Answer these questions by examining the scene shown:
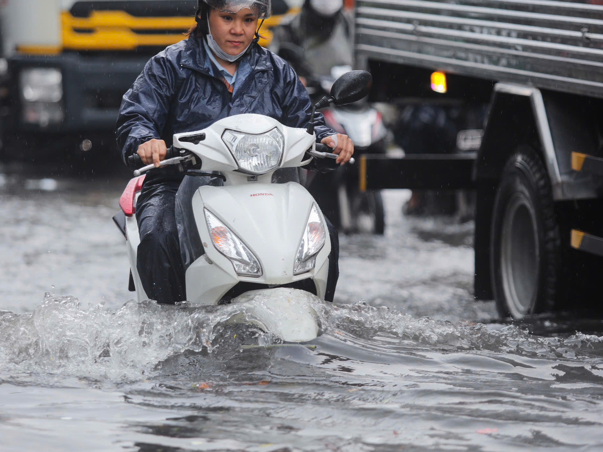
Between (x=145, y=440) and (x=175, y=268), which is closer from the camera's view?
(x=145, y=440)

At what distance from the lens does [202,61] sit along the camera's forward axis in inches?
203

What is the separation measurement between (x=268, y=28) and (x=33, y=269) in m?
5.32

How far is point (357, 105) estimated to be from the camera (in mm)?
10394

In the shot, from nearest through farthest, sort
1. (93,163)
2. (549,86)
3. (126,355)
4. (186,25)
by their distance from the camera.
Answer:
(126,355) < (549,86) < (186,25) < (93,163)

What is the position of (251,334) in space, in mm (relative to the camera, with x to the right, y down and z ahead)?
(-185, 399, 4715)

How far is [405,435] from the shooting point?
13.5ft

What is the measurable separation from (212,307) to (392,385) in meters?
0.71

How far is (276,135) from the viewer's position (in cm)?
473

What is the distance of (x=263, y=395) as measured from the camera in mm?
4555

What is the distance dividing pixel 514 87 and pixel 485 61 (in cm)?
38

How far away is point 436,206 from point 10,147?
194 inches

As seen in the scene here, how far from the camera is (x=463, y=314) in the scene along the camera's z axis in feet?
24.4

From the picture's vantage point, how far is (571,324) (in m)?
6.31

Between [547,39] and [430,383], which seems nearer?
[430,383]

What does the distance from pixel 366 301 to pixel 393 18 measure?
1.94 meters

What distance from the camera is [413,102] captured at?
903 cm

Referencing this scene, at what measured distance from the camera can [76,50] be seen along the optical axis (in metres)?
13.0

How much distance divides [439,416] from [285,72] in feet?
5.59

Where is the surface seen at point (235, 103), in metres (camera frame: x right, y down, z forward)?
(-0.26, -0.49, 5.14)

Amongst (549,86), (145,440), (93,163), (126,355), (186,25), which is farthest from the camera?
(93,163)

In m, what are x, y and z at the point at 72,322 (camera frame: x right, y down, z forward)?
(-0.93, 0.39, 5.23)

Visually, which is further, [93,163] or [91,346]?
[93,163]
